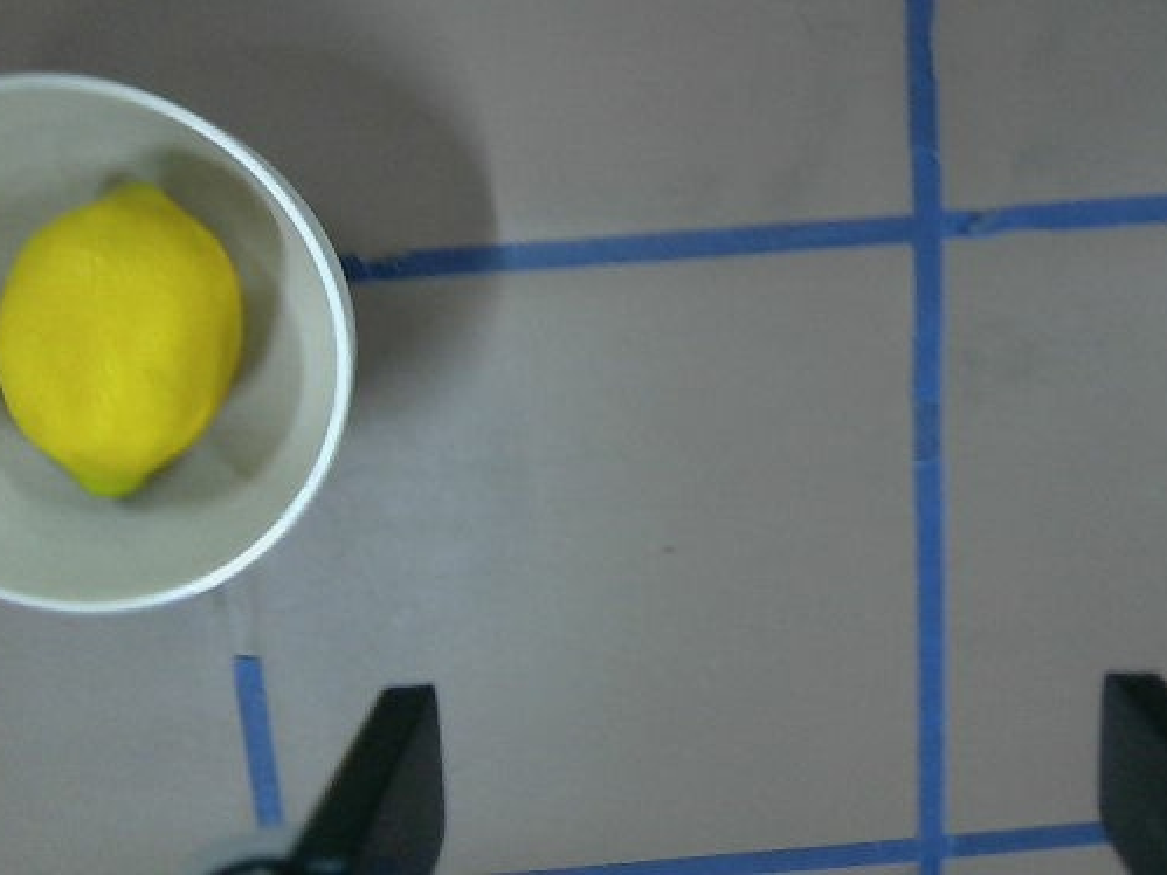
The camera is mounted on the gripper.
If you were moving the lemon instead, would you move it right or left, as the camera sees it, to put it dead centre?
Right

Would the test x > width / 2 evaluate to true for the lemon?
No

